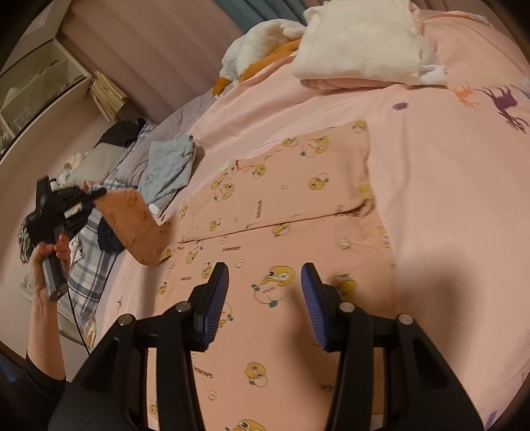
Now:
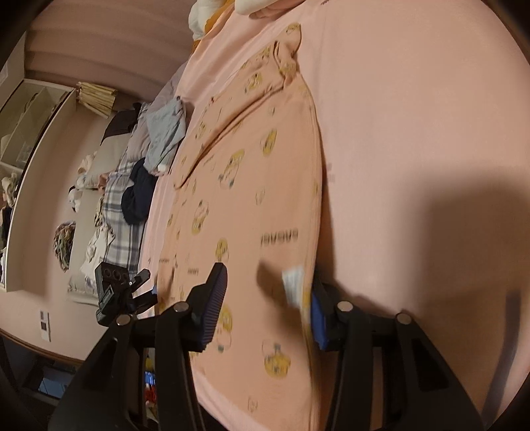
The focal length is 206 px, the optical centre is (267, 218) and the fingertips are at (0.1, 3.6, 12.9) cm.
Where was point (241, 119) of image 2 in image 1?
[289, 222]
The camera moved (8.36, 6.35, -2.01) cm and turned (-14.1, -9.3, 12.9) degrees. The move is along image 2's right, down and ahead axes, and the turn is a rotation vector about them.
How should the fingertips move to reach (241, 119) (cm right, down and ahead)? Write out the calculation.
In image 1: (289, 222)
Lens distortion: small
With the camera's turn undone = (289, 222) rotated by (14.1, 9.3, -12.9) degrees = (319, 161)
Disparity in x = 319 - 241 = 78 px
Pixels from centre = 319 - 267 = 52 px
Depth = (focal length × move right - pixels from centre × move ahead) / disparity = (206 × 8.36 - 52 × (-2.01)) / 78 = (1722.16 - (-104.52)) / 78 = 1826.68 / 78 = 23.4 cm
Right of the camera ≈ -3.1 cm
Down from the camera ≈ -12.3 cm
From the fingertips = (right, down, depth) - fingertips = (-3.1, -12.3, 23.4) - (0.1, 3.6, 12.9) = (-3.2, -15.9, 10.5) cm
Would closing now pinch that exact spot? no
